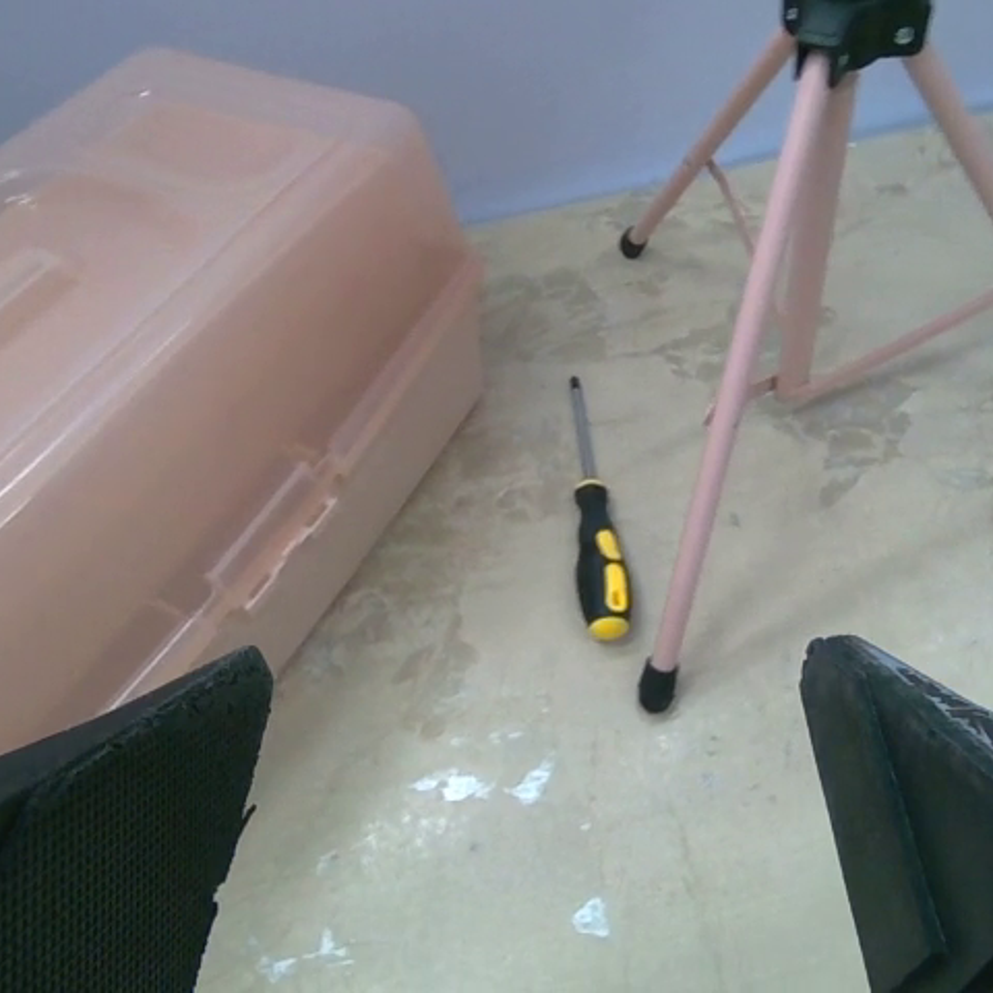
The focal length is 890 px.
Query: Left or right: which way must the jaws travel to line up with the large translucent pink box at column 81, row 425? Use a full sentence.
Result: Compared with the jaws, the large translucent pink box at column 81, row 425 is off to the left.
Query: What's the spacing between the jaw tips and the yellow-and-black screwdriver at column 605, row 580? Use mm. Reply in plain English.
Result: Straight-line range from the fingertips to the yellow-and-black screwdriver at column 605, row 580: 330 mm.
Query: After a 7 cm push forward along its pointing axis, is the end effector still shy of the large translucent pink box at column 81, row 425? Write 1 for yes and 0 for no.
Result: 1
